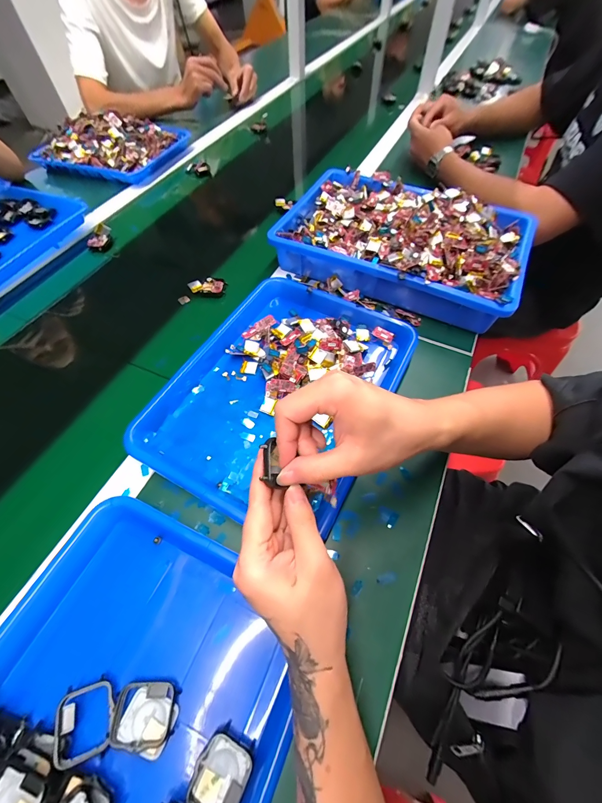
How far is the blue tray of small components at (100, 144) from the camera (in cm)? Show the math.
Edges: (29, 158), (189, 133)
True size ≈ 38.2 cm
Size in pixels = sqrt((189 - 29)^2 + (158 - 133)^2) = 162 px
Focal length ≈ 310 px
Depth = focal length * true size / size in pixels = 310 * 38.2 / 162 = 73.1 cm
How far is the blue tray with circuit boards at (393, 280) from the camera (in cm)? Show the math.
Edges: (270, 227), (522, 287)
True size ≈ 42.7 cm
Size in pixels = sqrt((522 - 270)^2 + (287 - 227)^2) = 259 px
Depth = focal length * true size / size in pixels = 310 * 42.7 / 259 = 51.1 cm
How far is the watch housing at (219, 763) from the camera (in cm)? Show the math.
Edges: (219, 732), (219, 802)
True size ≈ 5.2 cm
Size in pixels = 802 - 732 = 70 px
Depth = focal length * true size / size in pixels = 310 * 5.2 / 70 = 23.0 cm
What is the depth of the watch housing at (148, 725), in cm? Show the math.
Edges: (148, 681), (148, 760)
True size ≈ 6.2 cm
Size in pixels = 760 - 681 = 79 px
Depth = focal length * true size / size in pixels = 310 * 6.2 / 79 = 24.3 cm
